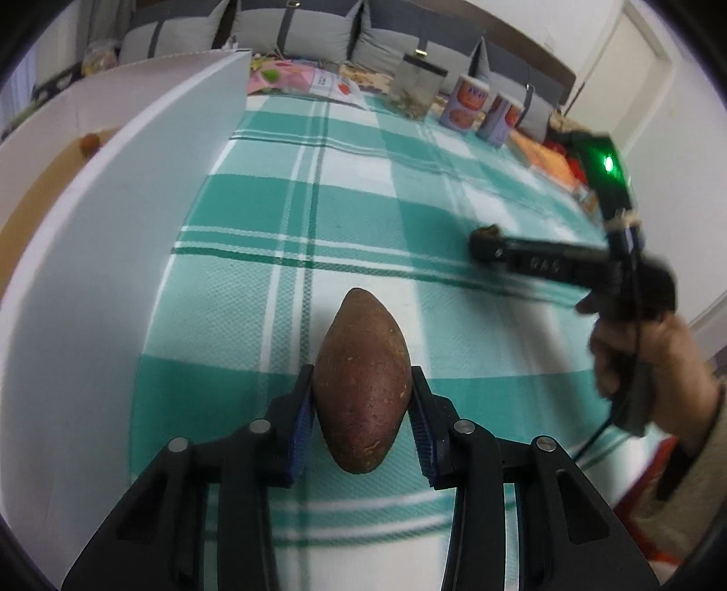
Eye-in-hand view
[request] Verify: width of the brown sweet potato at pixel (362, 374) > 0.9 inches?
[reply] yes
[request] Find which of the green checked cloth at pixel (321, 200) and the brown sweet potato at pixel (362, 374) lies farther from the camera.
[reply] the green checked cloth
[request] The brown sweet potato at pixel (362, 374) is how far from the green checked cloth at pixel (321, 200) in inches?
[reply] 7.1 inches
